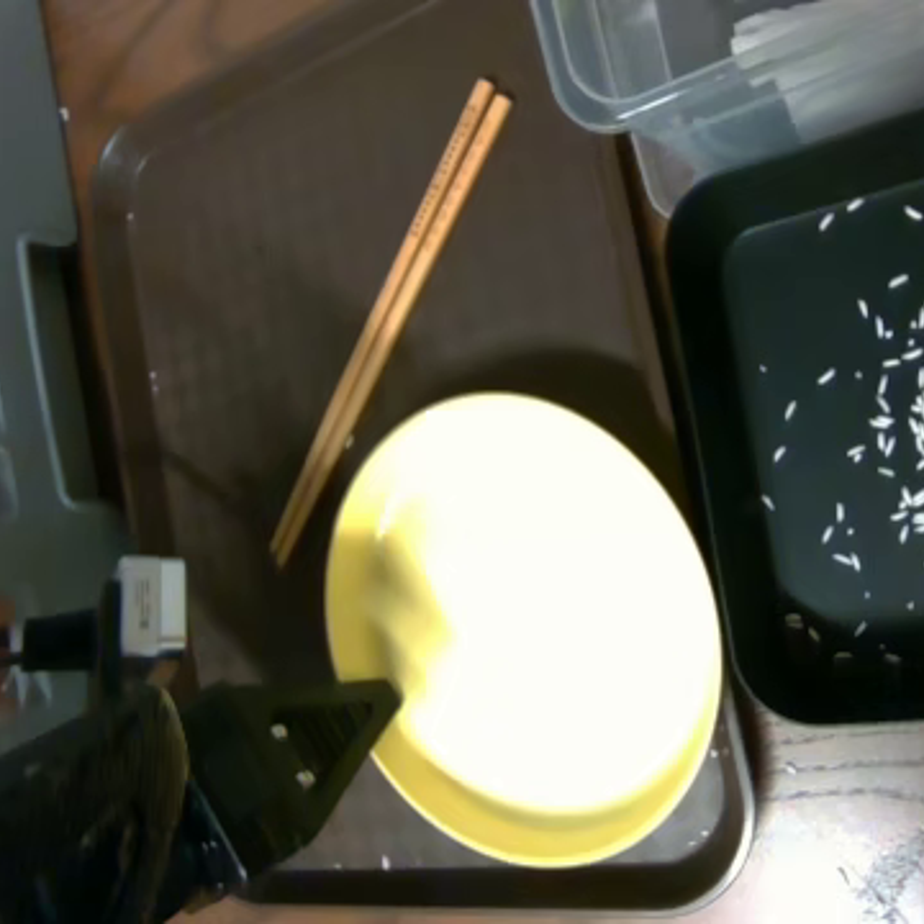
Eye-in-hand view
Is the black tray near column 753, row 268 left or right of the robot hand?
right
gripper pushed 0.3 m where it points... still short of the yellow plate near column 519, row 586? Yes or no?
No.
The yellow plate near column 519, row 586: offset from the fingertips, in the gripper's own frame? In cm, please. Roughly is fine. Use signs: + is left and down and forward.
[3, 12, 23]
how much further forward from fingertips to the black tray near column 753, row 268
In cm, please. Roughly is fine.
25
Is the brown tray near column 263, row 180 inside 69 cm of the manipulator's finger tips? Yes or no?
Yes.
